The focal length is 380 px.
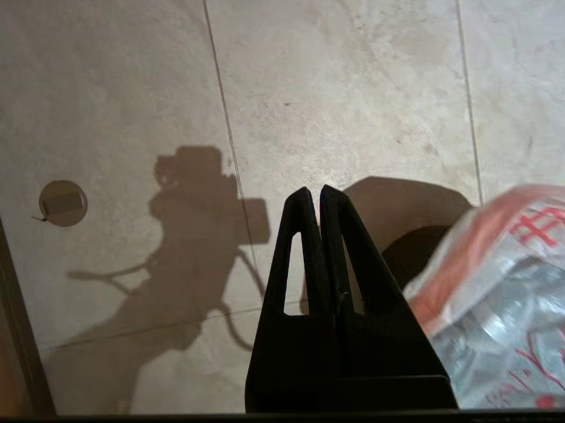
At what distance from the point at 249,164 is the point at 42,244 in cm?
28.6

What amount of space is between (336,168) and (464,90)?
0.19 m

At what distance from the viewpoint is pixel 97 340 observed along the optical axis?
1.646 feet

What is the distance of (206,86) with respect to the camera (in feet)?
1.58

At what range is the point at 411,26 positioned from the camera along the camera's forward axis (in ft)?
1.59

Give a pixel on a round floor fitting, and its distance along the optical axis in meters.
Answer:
(62,203), 0.483 meters

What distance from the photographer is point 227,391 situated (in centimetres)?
51.5

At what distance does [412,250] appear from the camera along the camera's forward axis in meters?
0.50

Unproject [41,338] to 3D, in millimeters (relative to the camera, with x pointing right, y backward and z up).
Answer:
(-319, -498, -168)

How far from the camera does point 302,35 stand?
483 mm

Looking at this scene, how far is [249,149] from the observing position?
0.49 meters

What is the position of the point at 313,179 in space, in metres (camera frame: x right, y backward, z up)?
(0.039, -0.495, 0.041)

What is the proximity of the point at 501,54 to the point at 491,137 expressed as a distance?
0.342 feet

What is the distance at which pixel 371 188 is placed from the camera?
498mm

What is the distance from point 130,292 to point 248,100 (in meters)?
0.29
